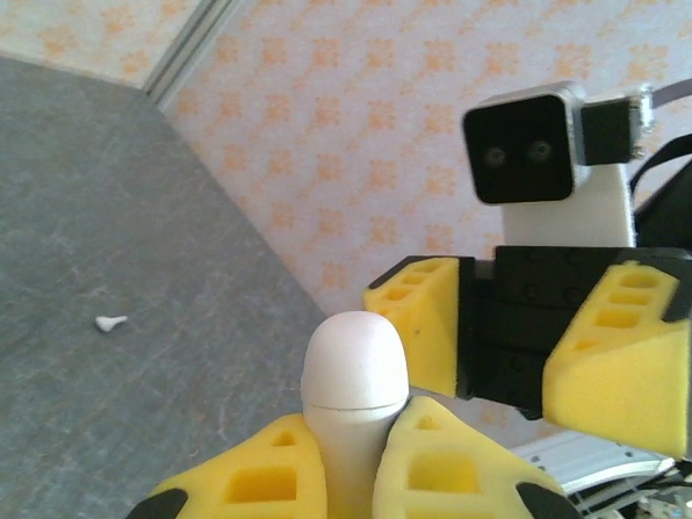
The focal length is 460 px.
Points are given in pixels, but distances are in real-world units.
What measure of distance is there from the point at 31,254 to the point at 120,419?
0.603 feet

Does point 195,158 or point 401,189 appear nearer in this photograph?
point 401,189

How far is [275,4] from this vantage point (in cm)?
77.0

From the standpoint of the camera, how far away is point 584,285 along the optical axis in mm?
171

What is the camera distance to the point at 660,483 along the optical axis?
62.2 cm

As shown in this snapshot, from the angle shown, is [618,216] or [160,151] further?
[160,151]

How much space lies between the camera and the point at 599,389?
106mm

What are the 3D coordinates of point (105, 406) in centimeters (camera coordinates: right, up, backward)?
(-20.8, -12.8, -39.1)

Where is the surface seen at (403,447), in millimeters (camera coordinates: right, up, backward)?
(9, -30, -72)

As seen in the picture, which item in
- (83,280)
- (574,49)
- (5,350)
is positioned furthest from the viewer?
(574,49)

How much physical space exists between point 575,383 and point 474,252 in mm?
643

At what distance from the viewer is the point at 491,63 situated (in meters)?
0.678

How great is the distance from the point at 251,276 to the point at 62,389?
33.9 cm

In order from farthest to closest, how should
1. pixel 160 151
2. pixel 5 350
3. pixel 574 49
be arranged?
1. pixel 160 151
2. pixel 574 49
3. pixel 5 350

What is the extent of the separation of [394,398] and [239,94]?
82.7 cm

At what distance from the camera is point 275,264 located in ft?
2.517

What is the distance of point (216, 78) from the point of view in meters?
0.829

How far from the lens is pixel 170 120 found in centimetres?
87.0

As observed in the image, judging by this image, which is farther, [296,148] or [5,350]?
[296,148]

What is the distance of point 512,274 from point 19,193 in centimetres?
50.4

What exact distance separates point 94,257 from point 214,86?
0.466 meters

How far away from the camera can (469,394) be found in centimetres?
20.0

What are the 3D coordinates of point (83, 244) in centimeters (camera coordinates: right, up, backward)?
(-28.4, 1.6, -49.0)
